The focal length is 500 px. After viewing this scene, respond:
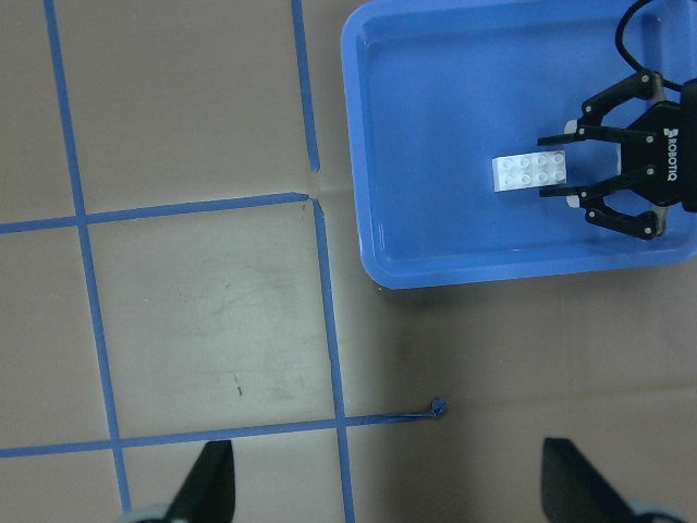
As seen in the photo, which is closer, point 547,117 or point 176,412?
point 547,117

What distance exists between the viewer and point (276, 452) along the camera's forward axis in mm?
538

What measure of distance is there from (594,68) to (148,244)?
0.48m

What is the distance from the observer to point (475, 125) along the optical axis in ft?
1.64

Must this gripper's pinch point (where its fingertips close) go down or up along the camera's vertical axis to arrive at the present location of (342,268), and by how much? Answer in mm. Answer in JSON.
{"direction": "up", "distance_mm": 52}

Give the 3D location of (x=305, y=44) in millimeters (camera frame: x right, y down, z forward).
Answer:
(-45, -214, 493)

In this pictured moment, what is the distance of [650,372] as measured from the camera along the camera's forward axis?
526mm

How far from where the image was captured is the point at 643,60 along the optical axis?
19.34 inches

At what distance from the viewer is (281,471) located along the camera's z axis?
21.28 inches

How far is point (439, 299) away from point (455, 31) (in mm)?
263

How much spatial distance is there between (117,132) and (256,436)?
34.3 centimetres

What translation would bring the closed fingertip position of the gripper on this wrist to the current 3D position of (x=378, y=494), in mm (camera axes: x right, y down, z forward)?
(17, 190, 382)

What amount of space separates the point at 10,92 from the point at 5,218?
126 mm

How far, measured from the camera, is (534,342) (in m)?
0.52

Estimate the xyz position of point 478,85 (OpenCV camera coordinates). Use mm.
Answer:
(125, -175, 496)

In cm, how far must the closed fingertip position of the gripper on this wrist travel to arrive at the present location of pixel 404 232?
36.6

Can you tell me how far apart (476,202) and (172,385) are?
1.206 feet

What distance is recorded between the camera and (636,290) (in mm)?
517

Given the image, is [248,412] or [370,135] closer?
[370,135]

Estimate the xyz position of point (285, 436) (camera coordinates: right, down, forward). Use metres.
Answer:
(-0.070, 0.183, 0.536)

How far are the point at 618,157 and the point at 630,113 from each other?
0.254 ft

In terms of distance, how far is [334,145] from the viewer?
0.50 metres

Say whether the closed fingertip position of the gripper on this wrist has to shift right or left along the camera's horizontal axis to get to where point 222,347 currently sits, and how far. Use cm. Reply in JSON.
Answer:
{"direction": "left", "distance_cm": 14.6}

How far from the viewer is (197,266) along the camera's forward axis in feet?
1.70
